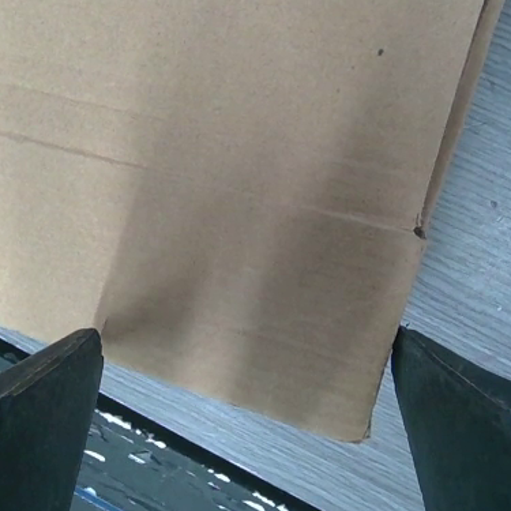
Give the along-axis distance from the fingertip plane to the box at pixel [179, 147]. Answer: About 25 mm.
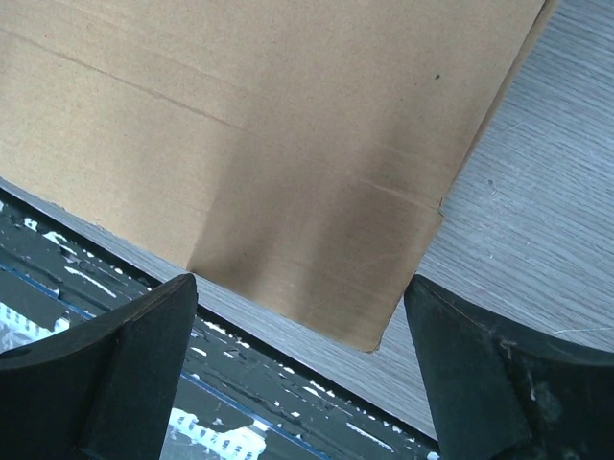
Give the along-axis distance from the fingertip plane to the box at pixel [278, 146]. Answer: About 21 mm.
